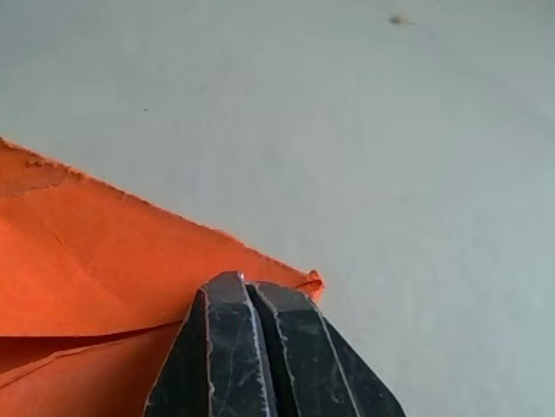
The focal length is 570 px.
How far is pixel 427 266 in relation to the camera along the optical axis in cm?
11.4

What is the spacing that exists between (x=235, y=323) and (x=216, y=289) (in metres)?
0.014

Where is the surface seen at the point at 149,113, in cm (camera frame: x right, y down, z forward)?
(-3.0, -2.2, 12.9)

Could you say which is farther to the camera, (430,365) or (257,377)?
(430,365)

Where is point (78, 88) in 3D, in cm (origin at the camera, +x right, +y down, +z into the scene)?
(-4.8, -2.9, 13.1)

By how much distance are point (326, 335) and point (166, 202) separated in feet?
0.174

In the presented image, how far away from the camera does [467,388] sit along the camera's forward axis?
0.328ft

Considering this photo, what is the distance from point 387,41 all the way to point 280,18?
0.091 feet

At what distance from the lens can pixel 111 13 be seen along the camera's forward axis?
0.146 meters

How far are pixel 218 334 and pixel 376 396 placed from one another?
0.068 feet

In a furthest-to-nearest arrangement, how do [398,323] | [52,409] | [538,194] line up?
[538,194] > [398,323] > [52,409]

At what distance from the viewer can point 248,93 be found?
0.441ft

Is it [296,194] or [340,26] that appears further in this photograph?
[340,26]

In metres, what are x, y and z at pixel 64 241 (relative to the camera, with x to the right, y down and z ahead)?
(-0.042, 0.006, 0.106)

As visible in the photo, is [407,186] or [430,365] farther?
[407,186]

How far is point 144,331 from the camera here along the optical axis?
98 mm

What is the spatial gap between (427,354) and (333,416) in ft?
0.148

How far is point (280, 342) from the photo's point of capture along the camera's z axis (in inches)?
2.85

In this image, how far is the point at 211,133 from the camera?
0.418 feet

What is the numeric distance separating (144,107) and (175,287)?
0.158ft

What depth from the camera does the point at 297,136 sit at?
129 millimetres

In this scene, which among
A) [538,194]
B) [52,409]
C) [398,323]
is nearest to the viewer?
[52,409]

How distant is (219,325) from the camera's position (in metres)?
0.073
